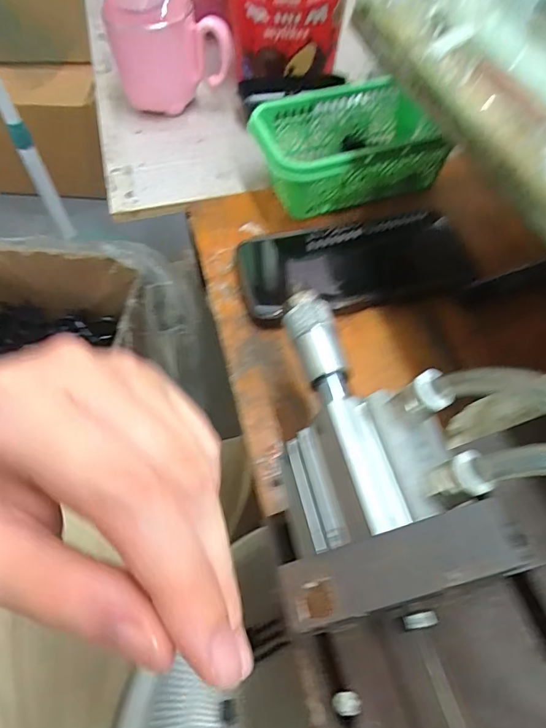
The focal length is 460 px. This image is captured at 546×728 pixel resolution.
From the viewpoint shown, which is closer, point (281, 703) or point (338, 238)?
point (338, 238)

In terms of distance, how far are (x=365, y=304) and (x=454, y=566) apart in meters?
0.210

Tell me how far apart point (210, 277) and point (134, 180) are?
5.61 inches

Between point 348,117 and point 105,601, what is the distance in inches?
15.94

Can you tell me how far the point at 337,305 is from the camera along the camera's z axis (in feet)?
1.008

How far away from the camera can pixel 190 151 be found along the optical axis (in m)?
0.433

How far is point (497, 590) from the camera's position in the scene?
18.4 cm

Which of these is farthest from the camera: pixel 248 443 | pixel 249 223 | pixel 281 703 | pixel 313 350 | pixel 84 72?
pixel 84 72

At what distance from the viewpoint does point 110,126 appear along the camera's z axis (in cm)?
45.0

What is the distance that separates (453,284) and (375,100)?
188mm

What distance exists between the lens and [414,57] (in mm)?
244

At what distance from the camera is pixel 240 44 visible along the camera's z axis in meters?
0.458

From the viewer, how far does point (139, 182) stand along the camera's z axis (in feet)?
1.333

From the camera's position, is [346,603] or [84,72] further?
[84,72]

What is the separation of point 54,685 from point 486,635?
1.022ft

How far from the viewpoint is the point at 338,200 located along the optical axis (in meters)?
0.368

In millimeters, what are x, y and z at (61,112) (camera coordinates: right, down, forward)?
(-594, -706, 1281)

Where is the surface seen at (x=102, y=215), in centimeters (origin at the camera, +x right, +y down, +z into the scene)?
(-58.1, -50.6, 155.4)

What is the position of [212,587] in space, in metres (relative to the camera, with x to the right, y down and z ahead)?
(-0.013, 0.048, 0.099)

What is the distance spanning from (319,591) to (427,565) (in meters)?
0.033

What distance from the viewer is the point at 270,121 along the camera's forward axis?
37.6 centimetres

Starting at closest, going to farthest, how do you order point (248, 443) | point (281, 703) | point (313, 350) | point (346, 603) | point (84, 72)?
point (346, 603) < point (313, 350) < point (248, 443) < point (281, 703) < point (84, 72)

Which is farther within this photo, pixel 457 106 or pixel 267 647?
pixel 267 647
